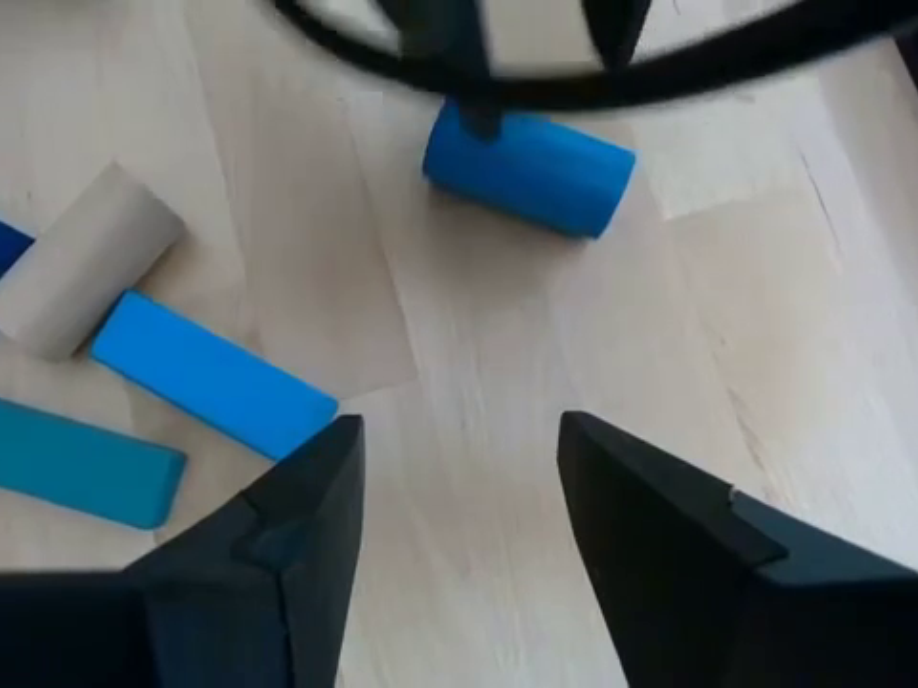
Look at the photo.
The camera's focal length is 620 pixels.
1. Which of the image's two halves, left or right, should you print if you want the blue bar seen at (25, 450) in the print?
Left
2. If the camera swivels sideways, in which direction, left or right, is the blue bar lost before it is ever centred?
Right
